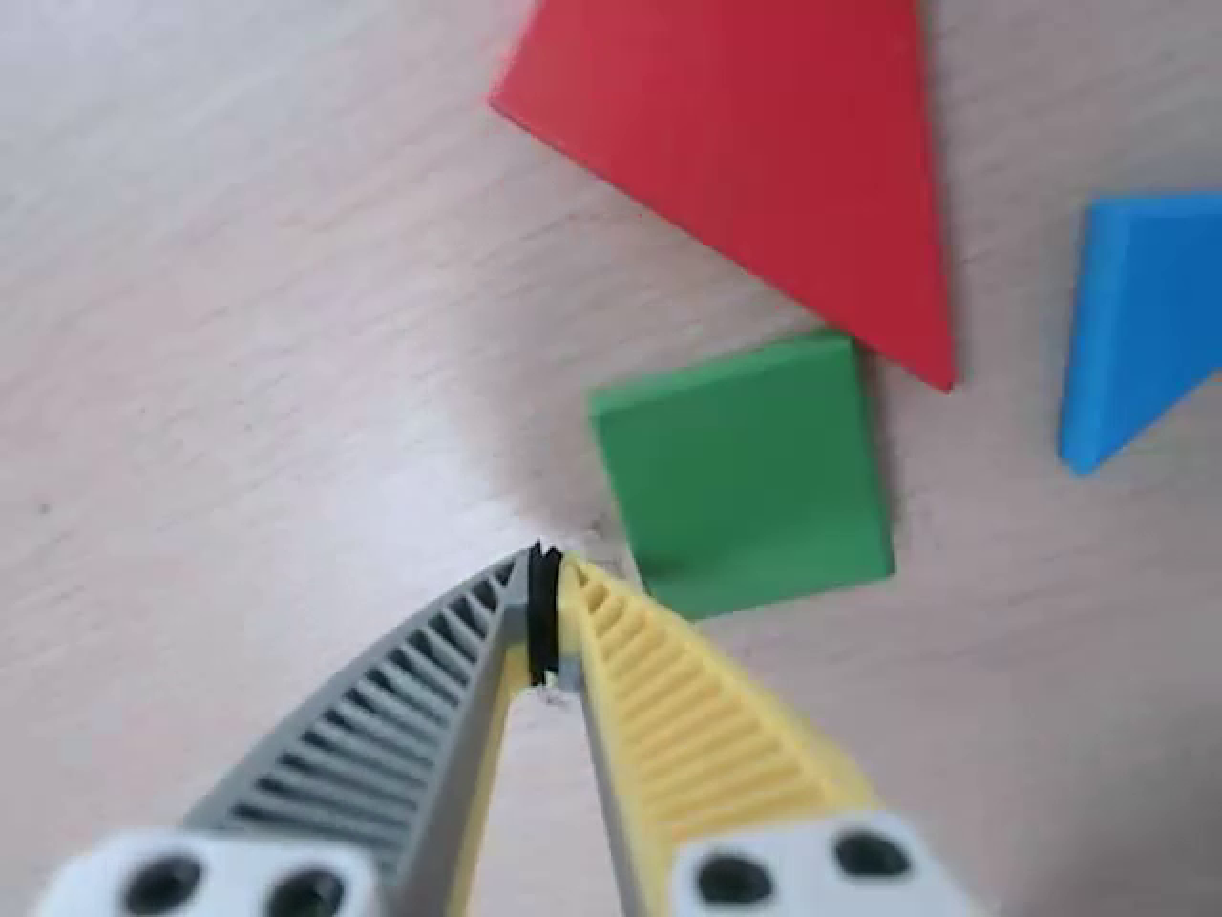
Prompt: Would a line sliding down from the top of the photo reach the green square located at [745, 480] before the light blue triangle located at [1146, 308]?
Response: No.

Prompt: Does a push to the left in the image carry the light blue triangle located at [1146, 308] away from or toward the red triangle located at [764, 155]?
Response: Toward.

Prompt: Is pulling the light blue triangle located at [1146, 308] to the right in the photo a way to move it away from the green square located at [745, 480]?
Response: Yes.

